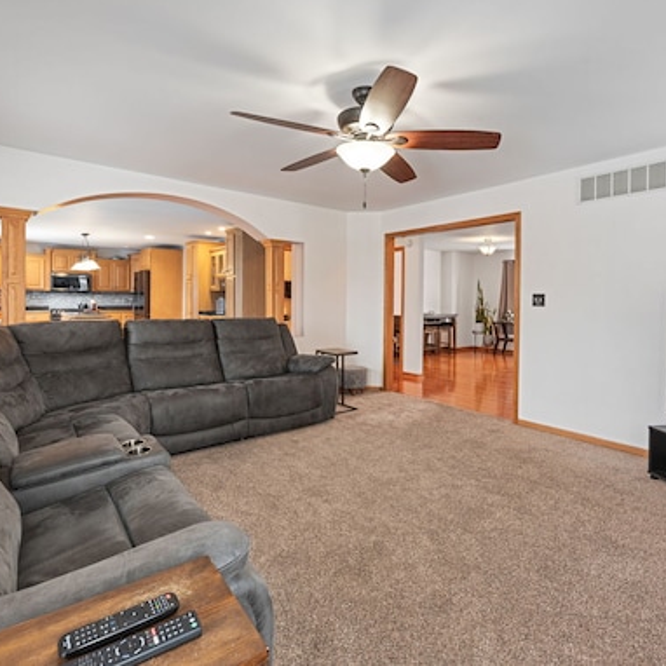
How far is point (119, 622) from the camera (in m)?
0.83
